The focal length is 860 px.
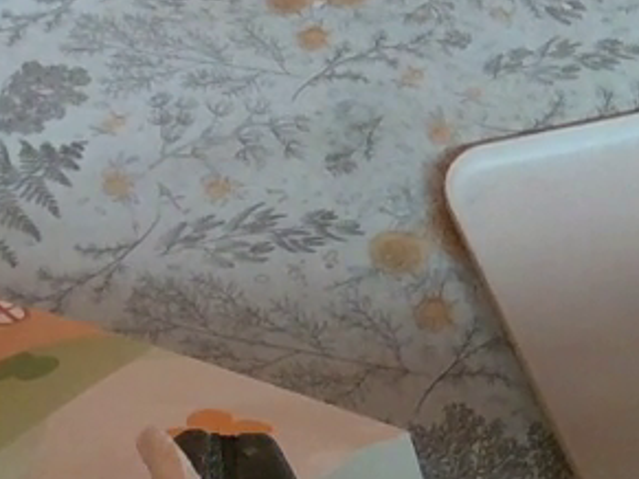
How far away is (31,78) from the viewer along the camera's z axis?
0.511 meters

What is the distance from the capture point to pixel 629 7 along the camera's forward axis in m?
0.591

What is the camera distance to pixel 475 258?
464 millimetres

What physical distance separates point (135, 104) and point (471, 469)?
275 mm

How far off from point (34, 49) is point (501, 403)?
1.134ft

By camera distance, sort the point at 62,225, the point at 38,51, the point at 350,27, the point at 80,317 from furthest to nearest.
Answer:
the point at 350,27 > the point at 38,51 > the point at 62,225 > the point at 80,317

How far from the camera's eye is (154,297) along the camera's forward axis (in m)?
0.439

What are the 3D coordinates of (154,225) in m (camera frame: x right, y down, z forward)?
(-0.090, -0.008, 0.462)

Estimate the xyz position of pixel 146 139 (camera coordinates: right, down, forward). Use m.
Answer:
(-0.102, -0.059, 0.494)

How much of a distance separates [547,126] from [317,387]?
22.1 centimetres

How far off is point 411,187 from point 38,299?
0.214m

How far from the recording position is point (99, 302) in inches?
17.11

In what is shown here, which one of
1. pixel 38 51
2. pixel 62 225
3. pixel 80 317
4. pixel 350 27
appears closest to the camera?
pixel 80 317

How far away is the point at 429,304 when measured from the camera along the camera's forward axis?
454 mm

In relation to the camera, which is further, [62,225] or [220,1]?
[220,1]

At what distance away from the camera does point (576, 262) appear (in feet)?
1.556

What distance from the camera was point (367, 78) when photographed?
0.536m

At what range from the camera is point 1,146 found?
481mm

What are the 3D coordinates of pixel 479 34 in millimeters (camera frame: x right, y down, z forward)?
(103, -133, 565)

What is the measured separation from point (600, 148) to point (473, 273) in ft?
0.395

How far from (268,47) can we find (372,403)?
0.789 ft

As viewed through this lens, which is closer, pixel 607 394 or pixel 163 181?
pixel 607 394
